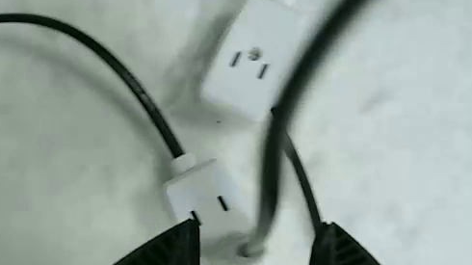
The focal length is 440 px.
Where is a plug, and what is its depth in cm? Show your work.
Pixel: (262, 44)
Opposite edges: (225, 34), (291, 68)
Apparent span = sqrt((291 - 225)^2 + (68 - 34)^2) = 74 px
Physical span: about 3.3 cm
Depth = focal length * physical span / apparent span = 440 * 3.3 / 74 = 19.6 cm
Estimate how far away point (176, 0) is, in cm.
19.8
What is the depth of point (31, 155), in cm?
19.8
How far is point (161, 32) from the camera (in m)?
0.197
